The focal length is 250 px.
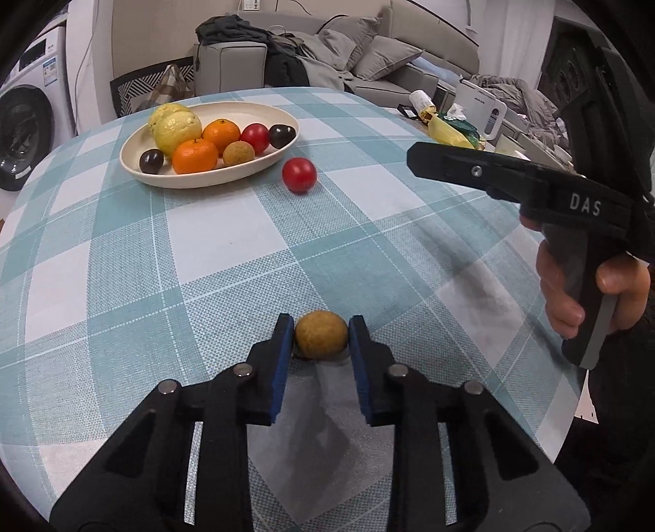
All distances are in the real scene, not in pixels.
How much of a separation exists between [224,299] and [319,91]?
0.511m

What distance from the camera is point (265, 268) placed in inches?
6.20

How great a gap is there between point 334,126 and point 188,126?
21.3 cm

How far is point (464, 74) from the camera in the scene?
81.26 inches

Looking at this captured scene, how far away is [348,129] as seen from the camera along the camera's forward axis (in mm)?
330

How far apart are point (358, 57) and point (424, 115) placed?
812 millimetres

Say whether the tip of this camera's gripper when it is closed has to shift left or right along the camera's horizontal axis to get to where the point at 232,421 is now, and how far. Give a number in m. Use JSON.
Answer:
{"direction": "left", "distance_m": 0.023}

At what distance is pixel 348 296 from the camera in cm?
15.4

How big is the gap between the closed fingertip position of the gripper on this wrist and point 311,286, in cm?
3.0

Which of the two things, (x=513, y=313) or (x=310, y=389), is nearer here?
(x=310, y=389)

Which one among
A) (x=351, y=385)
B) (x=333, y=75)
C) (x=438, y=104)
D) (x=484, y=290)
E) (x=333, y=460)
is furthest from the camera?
(x=438, y=104)

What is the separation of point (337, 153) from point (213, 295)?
212 millimetres

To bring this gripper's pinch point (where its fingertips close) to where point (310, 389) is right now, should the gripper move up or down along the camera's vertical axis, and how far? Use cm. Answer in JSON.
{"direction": "down", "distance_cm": 3.2}

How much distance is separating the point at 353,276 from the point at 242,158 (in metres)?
0.137

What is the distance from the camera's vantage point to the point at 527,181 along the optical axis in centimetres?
6.8

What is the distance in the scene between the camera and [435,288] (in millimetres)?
169

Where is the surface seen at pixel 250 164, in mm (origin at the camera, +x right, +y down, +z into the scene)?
(-55, -72, 183)

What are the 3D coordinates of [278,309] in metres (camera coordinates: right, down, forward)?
(-0.024, 0.030, 0.141)

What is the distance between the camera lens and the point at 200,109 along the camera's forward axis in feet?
0.889

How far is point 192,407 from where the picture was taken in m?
0.063

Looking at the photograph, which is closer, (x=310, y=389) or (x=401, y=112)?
(x=310, y=389)

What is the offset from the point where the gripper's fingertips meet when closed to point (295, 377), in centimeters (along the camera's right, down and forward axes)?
(-1.2, 2.7, -1.3)

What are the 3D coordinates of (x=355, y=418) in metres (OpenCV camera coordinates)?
(0.017, 0.081, 0.107)

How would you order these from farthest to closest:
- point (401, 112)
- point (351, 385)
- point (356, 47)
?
point (356, 47), point (401, 112), point (351, 385)

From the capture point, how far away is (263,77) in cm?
78.8

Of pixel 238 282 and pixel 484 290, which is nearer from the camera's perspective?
pixel 238 282

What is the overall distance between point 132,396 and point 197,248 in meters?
0.106
